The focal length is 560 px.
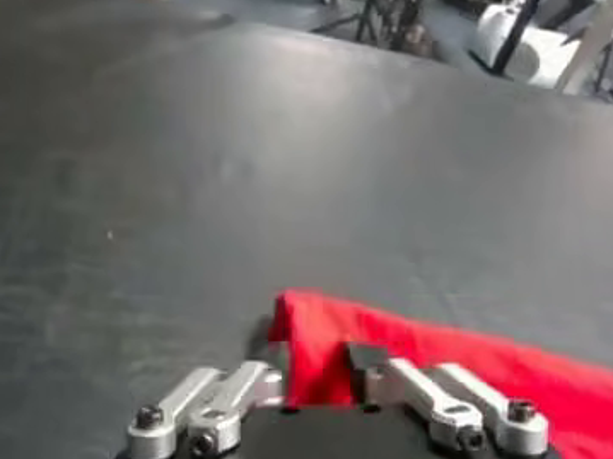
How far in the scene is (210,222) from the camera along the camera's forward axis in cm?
28.8

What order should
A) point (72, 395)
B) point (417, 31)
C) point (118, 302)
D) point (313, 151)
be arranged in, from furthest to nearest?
point (417, 31) > point (313, 151) > point (118, 302) > point (72, 395)

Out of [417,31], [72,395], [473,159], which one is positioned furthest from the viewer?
[417,31]

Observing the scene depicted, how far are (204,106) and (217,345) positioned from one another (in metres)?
0.19

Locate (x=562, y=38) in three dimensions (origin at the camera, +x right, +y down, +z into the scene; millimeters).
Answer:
(1230, -917, 2685)

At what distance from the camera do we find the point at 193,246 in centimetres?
27.1

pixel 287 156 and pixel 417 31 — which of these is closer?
pixel 287 156

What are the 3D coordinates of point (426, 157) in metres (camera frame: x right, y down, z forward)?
(0.085, -0.051, 0.401)

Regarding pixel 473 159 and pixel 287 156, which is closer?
pixel 287 156

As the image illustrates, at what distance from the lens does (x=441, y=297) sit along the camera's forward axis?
296 mm

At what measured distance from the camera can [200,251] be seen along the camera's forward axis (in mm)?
271

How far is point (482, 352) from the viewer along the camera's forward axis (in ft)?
0.79

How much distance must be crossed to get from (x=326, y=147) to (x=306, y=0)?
9.184 ft

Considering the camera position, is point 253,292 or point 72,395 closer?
point 72,395

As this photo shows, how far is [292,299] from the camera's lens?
0.24 metres

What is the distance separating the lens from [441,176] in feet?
1.28

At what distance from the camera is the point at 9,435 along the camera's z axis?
18.2cm

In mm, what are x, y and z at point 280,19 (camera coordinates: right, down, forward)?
(-122, -995, 2641)

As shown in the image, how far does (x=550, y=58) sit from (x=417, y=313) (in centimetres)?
271.8

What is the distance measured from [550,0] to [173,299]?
3.03 m

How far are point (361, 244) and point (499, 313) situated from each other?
0.08 metres

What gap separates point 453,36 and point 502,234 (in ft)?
10.07

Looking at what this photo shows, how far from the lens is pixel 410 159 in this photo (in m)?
0.39
